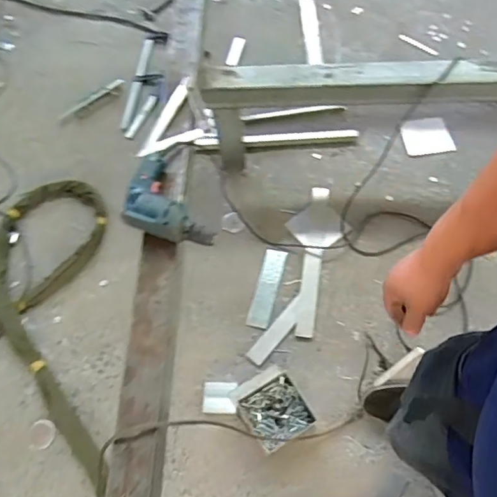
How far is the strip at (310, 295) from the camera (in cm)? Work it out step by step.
Edge pixels: (313, 252), (304, 339)
Real size ≈ 25.4 cm
Apparent size = √((313 − 304)² + (339 − 252)²) = 87 px
Focal length ≈ 500 px
Distance from the camera = focal length × real size ÷ apparent size = 500 × 25.4 ÷ 87 = 146.0 cm
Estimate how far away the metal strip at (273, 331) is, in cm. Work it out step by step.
Edge pixels: (299, 299), (247, 359)
Real size ≈ 22.8 cm
Apparent size = √((299 − 247)² + (359 − 299)²) = 79 px
Distance from the camera = focal length × real size ÷ apparent size = 500 × 22.8 ÷ 79 = 144.3 cm
